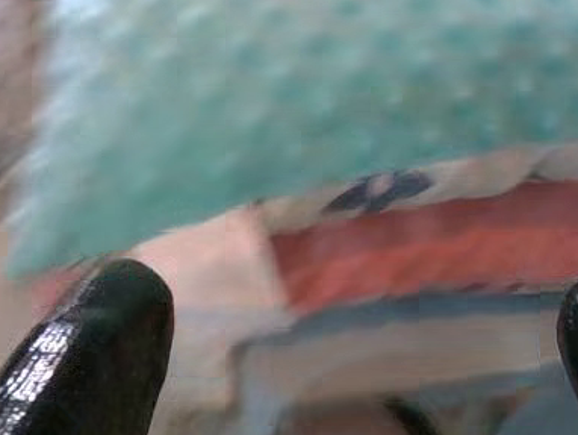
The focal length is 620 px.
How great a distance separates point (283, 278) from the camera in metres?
0.28

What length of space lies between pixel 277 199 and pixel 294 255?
0.150ft

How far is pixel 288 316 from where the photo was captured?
10.84 inches

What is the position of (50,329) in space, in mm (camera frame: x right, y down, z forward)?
(-29, 14, 76)

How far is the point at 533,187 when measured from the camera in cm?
28.6

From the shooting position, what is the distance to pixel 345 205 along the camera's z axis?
0.25m

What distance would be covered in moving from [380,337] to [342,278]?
0.218ft

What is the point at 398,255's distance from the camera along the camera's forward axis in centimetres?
28.6

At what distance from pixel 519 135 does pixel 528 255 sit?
8.3cm

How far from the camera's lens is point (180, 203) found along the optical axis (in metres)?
0.23

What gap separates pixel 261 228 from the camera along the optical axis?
9.73 inches

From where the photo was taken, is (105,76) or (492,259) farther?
(492,259)

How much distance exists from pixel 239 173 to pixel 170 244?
0.126ft

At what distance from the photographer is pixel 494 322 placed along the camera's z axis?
1.126ft

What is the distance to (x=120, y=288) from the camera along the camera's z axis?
89mm

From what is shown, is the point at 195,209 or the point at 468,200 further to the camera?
the point at 468,200

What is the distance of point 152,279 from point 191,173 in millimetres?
128

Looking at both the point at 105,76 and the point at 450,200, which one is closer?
the point at 105,76

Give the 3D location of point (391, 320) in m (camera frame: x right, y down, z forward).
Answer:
(0.056, 0.057, 0.334)

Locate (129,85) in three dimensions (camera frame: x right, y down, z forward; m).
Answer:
(-0.056, -0.046, 0.225)

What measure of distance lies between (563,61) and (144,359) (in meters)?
0.21

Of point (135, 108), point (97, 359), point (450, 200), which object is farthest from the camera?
point (450, 200)

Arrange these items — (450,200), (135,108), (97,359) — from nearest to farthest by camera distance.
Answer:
(97,359), (135,108), (450,200)
